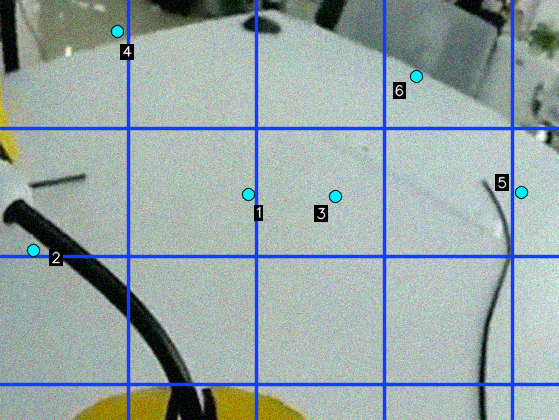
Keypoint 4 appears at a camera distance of 106.4 inches.
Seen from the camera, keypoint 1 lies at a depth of 17.7 inches.
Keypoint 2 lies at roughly 12.1 inches from the camera.
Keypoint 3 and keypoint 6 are 26.7 inches apart.
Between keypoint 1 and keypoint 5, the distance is 21.2 inches.
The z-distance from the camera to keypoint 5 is 26.3 inches.
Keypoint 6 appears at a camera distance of 39.4 inches.
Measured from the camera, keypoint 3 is 19.3 inches away.
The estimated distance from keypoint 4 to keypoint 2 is 115.5 inches.
